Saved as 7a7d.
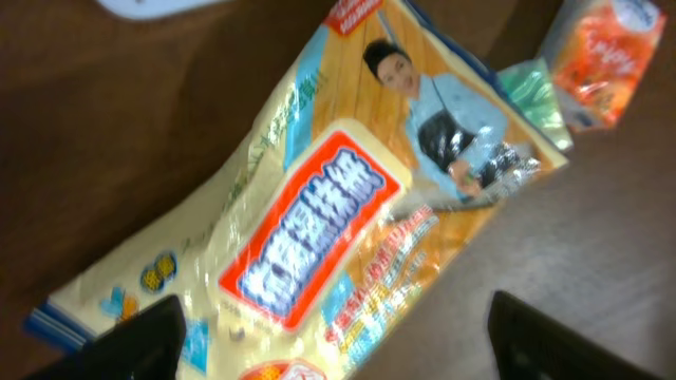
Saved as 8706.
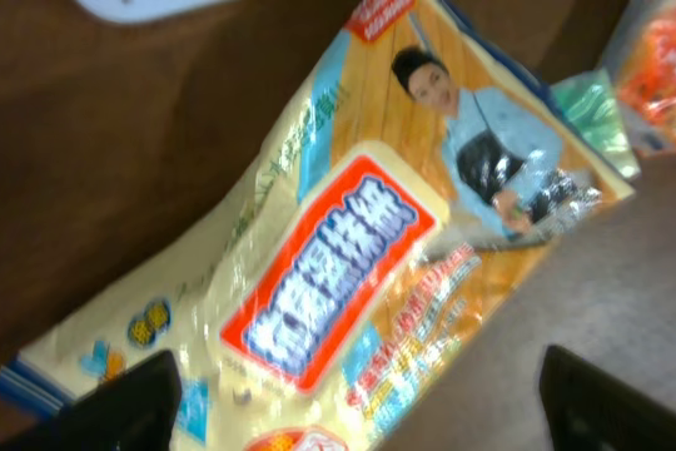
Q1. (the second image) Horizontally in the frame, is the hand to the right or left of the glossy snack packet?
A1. Left.

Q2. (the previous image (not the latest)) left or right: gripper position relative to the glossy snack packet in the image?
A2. Left.

